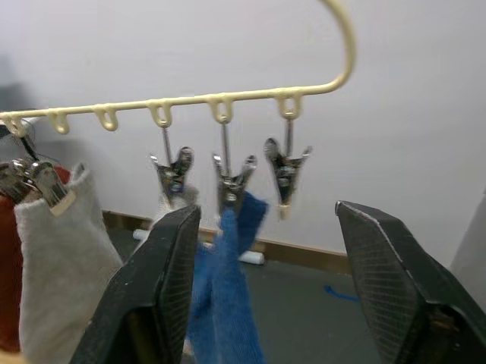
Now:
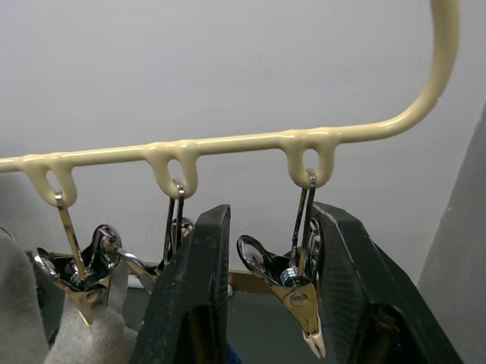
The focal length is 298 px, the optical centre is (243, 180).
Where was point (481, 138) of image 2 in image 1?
out of view
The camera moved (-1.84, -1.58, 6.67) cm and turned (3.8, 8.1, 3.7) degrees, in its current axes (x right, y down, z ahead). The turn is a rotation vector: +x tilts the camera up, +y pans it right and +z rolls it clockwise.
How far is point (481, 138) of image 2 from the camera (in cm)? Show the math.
Same point in image 1: out of view, so can't triangulate
Estimated depth ≈ 66.4 cm
